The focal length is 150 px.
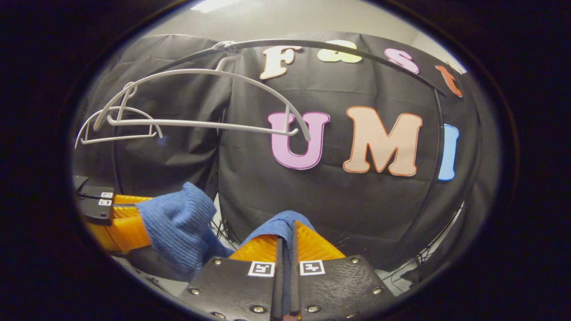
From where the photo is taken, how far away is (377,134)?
46.6cm

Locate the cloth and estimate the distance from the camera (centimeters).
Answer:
[180,223], 9.4 centimeters

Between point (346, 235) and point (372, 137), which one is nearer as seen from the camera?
point (372, 137)

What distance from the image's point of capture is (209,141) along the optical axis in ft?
2.340

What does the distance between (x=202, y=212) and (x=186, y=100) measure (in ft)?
2.438

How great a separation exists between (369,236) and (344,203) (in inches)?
10.08

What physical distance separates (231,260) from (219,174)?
0.846 meters

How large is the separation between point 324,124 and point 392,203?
49.5cm

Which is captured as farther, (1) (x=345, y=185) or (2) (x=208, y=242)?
(1) (x=345, y=185)

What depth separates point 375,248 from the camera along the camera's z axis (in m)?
0.496

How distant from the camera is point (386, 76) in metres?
0.404

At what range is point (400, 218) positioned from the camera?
0.444 meters

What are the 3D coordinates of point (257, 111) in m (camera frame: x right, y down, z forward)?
(-0.150, -0.309, 0.682)

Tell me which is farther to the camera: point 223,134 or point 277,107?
point 223,134

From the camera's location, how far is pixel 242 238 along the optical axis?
0.830 meters

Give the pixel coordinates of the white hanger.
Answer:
(200, 102)

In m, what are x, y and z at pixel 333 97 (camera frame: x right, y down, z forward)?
(0.201, -0.321, 0.522)

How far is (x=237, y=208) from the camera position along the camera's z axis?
0.788 metres

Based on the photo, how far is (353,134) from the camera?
19.80 inches
